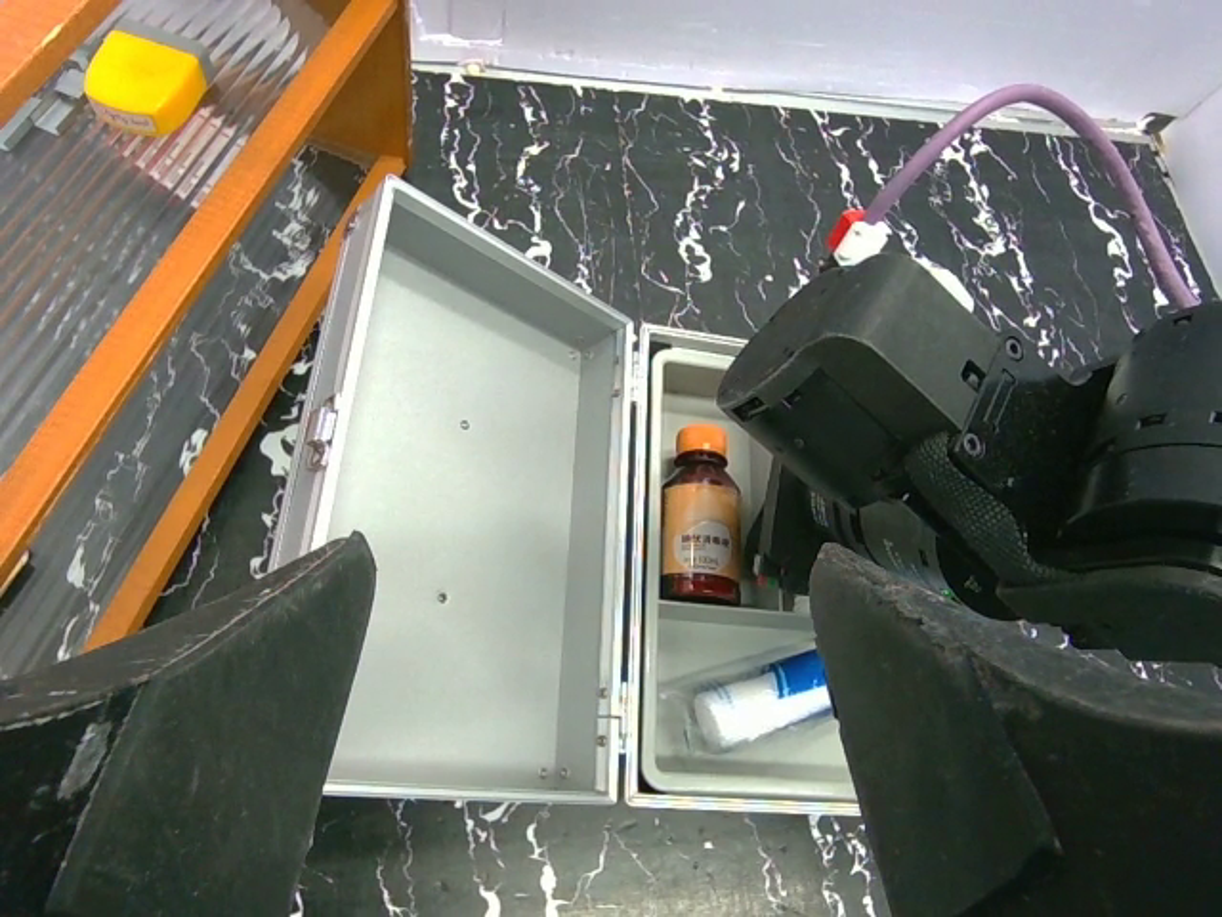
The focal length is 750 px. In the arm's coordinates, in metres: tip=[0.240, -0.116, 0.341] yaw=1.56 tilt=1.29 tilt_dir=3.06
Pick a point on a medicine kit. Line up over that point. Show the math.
Medicine kit: at (478, 574)
Spot straight below the gripper: (493, 685)
Error right in the image ≈ -0.011 m
Error up in the image ≈ 0.049 m
Image right, in the arm's axes = (cos(yaw), sin(yaw)) = (cos(1.56), sin(1.56)) = (0.011, 1.000)
Image up, in the arm's axes = (-sin(yaw), cos(yaw)) = (-1.000, 0.011)
Move = error right × image right + error up × image up = -0.011 × (0.011, 1.000) + 0.049 × (-1.000, 0.011) = (-0.049, -0.010) m
New position = tip + move = (0.240, -0.116) + (-0.049, -0.010) = (0.191, -0.126) m
Length of the move = √((-0.049)² + (-0.010)²) = 0.050 m
Lined up before moving (within 0.02 m)? 0.050 ≥ 0.02, so no
